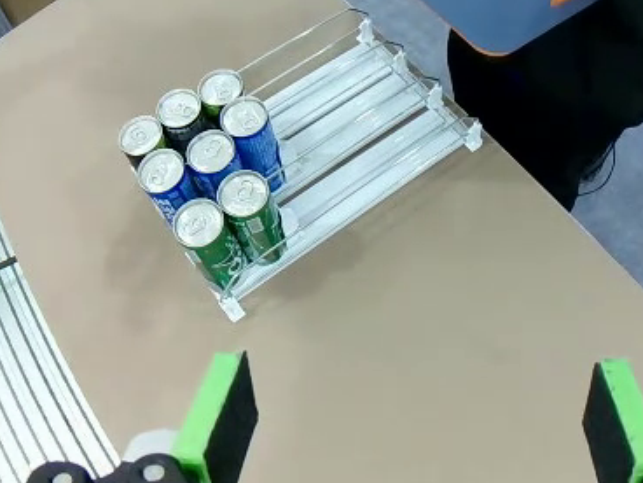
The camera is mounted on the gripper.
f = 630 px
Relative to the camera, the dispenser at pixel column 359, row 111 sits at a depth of 80.6 cm.
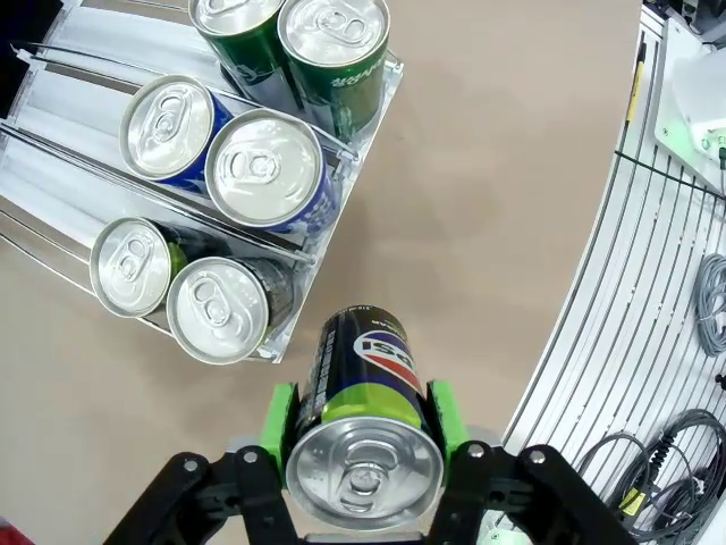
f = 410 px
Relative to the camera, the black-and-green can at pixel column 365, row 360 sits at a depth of 14.1 cm.
